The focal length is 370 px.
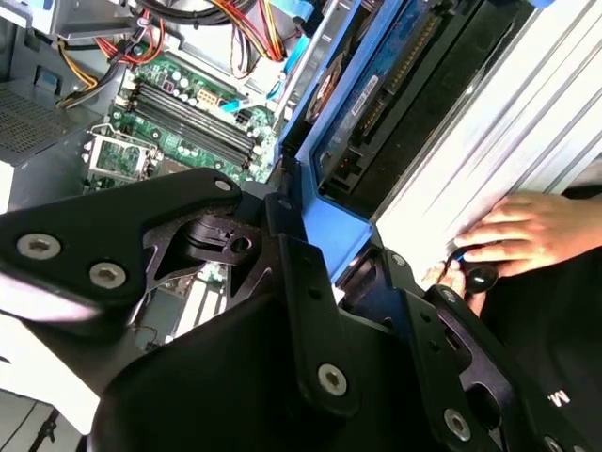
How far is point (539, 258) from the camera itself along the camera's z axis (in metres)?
0.433

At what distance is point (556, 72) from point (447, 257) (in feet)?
0.806

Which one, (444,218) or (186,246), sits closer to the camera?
(186,246)

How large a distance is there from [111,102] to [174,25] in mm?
107

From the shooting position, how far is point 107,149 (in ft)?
1.361

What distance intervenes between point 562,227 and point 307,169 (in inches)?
16.24

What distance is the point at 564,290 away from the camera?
53.9cm

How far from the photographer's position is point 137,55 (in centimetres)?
36.8

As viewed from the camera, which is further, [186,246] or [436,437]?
[186,246]

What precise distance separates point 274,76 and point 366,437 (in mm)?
378

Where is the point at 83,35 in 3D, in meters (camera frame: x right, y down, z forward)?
(-0.152, -0.133, 0.259)

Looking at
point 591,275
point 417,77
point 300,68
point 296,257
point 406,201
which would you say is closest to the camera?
point 296,257

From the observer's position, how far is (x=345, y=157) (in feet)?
0.425

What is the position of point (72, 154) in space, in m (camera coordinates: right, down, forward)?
(-0.230, -0.070, 0.374)

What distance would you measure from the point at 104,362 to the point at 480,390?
9.2 cm

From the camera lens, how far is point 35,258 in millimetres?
61

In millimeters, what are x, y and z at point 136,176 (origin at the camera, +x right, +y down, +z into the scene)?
(-187, -55, 426)

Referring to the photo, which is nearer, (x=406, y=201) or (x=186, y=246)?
(x=186, y=246)

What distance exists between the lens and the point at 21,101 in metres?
0.351

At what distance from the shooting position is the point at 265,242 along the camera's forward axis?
10.1 centimetres

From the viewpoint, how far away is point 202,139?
40.6 cm

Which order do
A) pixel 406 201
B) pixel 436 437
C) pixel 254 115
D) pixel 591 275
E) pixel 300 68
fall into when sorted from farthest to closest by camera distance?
pixel 591 275 > pixel 406 201 > pixel 254 115 > pixel 300 68 > pixel 436 437
